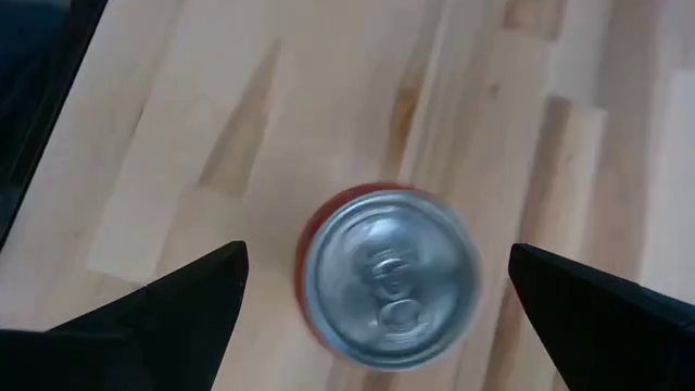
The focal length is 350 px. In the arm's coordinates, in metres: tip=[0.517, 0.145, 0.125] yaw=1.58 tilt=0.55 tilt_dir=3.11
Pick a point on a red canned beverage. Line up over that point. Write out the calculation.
Red canned beverage: pixel (389, 276)
Spot straight below the gripper: (387, 256)
Gap right in the image ~ 0.001 m
Gap up in the image ~ -0.007 m
Image right, in the arm's axes = (cos(yaw), sin(yaw)) = (cos(1.58), sin(1.58)) = (-0.009, 1.000)
Image up, in the arm's axes = (-sin(yaw), cos(yaw)) = (-1.000, -0.009)
Move = gap right * image right + gap up * image up = 0.001 * (-0.009, 1.000) + (-0.007) * (-1.000, -0.009) = (0.007, 0.001) m
New position = tip + move = (0.517, 0.145) + (0.007, 0.001) = (0.524, 0.146) m
Distance to move = sqrt(0.007**2 + 0.001**2) = 0.007 m
Lined up to begin with (within 0.02 m)? 0.007 < 0.02, so yes
